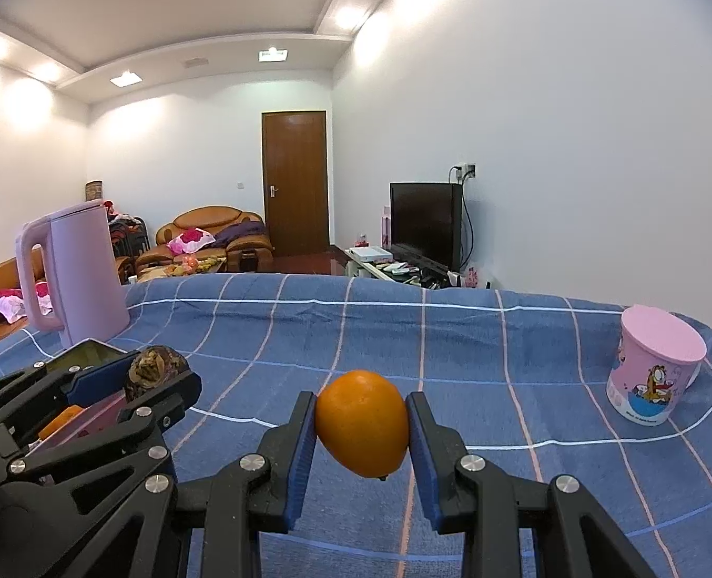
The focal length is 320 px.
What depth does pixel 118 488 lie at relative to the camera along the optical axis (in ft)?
0.20

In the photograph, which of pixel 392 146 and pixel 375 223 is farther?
pixel 375 223

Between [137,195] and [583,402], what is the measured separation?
4714 mm

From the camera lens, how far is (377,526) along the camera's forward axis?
0.15 m

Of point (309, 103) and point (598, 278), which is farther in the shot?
point (309, 103)

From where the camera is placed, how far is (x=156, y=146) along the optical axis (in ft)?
11.17

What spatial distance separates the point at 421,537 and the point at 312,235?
442.5cm

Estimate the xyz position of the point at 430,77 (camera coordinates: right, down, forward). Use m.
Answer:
(0.465, -1.355, 1.693)

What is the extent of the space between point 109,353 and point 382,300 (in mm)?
317

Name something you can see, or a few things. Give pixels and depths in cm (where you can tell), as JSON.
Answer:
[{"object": "blue cloth", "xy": [460, 344], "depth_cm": 32.1}, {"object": "brown fruit", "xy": [154, 373], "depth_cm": 13.5}, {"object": "pink cartoon cup", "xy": [655, 373]}]

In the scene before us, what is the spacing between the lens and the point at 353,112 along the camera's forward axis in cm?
318.2

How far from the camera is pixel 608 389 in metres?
0.24

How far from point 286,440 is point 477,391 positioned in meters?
0.24

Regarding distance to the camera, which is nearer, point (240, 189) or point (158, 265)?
point (158, 265)

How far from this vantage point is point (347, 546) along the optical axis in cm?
13.5

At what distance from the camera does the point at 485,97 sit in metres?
1.29

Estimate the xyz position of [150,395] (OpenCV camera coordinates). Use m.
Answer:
(-0.091, 0.045, 0.115)

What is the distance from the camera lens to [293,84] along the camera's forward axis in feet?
12.36
